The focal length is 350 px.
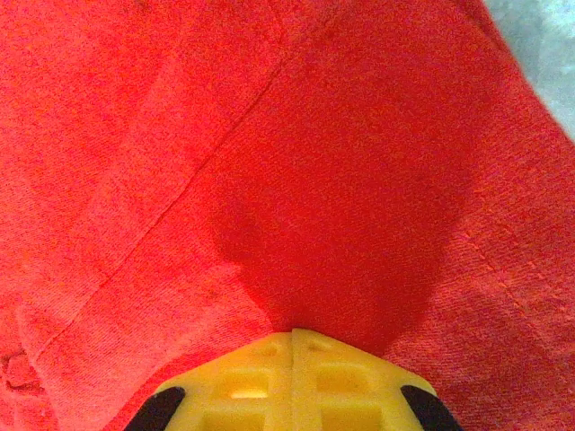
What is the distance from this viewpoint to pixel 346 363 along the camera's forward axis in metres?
0.072

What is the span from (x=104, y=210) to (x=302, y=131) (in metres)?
0.057

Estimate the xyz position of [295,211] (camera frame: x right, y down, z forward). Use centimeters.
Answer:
(0.1, -0.1, 7.7)

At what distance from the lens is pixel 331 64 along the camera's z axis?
65 millimetres

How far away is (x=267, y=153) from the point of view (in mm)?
75

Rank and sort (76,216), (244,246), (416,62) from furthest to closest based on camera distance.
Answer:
(76,216) > (244,246) > (416,62)

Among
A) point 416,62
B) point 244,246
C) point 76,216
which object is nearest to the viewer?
point 416,62

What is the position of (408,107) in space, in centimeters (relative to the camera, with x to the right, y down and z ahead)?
(2.2, -2.0, 6.4)

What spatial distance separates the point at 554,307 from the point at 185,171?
8.1 cm

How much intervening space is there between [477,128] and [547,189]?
0.63 inches

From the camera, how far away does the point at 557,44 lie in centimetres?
5.4

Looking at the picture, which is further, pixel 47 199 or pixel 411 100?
pixel 47 199

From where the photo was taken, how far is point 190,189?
8.3 centimetres

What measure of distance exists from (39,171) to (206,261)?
0.062 m

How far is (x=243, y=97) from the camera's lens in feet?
0.239

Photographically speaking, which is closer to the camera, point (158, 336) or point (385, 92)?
point (385, 92)

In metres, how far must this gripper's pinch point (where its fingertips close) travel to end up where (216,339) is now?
0.020

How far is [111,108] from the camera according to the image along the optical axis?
3.45 inches

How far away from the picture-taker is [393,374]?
0.067 meters

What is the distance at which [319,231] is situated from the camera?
0.253ft

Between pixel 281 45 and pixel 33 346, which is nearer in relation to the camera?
pixel 281 45

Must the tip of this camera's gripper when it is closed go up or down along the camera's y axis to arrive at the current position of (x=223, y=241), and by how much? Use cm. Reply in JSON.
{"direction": "up", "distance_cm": 2.9}

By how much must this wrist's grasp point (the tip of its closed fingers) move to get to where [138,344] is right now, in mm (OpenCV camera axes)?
(-44, 1, 6)

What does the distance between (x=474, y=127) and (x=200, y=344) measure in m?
0.083

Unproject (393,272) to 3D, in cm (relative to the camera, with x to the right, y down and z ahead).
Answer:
(2.2, 1.2, 7.5)

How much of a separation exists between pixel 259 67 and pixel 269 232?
0.115 ft

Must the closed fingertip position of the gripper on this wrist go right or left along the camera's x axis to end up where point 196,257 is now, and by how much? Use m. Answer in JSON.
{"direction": "left", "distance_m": 0.024}
